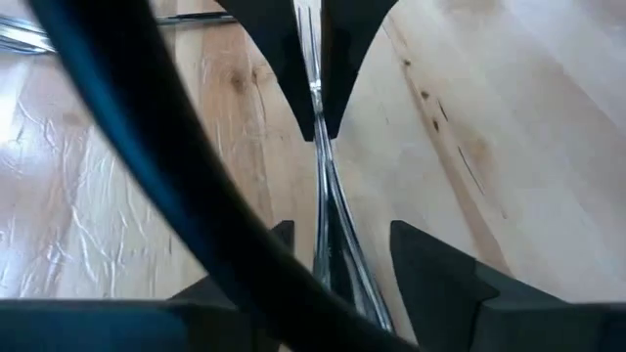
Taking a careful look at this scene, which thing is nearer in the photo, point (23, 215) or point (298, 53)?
point (298, 53)

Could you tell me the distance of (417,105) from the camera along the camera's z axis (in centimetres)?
16.9

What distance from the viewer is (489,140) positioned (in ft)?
0.512

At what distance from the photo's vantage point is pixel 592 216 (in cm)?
13.4

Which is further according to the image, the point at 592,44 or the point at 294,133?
the point at 592,44

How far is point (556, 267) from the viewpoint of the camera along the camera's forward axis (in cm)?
12.3

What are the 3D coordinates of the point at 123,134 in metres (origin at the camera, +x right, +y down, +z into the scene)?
(-0.024, -0.005, 0.039)

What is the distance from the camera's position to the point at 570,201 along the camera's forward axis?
0.138 metres

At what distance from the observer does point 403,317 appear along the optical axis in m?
0.116

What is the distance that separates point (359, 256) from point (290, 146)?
0.222 ft

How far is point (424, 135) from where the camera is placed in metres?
0.159

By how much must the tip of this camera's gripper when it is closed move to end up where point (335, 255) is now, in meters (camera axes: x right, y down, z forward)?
(-0.003, 0.008, 0.003)

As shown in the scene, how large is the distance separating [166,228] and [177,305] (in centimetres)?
11.2

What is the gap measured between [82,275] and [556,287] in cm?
18.5

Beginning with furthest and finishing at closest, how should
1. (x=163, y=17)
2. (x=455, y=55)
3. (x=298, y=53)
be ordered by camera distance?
(x=163, y=17)
(x=455, y=55)
(x=298, y=53)

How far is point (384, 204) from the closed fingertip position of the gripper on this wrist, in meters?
0.037

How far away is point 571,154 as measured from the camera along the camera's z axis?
0.150 m

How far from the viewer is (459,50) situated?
0.629 ft

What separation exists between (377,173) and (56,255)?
0.141m

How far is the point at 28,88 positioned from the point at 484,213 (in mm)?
252

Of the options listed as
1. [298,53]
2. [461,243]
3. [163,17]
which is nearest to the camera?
[298,53]

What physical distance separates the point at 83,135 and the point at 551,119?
0.796 feet

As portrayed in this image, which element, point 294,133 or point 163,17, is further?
point 163,17

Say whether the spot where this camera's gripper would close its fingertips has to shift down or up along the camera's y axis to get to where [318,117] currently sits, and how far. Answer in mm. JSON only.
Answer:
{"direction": "up", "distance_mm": 44}

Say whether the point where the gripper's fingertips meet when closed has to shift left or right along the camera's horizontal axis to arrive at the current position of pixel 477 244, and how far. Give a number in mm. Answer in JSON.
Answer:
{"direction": "right", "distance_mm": 56}

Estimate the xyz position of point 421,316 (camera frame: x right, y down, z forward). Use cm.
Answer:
(2.8, 3.7, 8.4)

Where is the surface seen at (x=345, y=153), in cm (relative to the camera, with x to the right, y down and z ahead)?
(1.5, -1.2, 15.4)
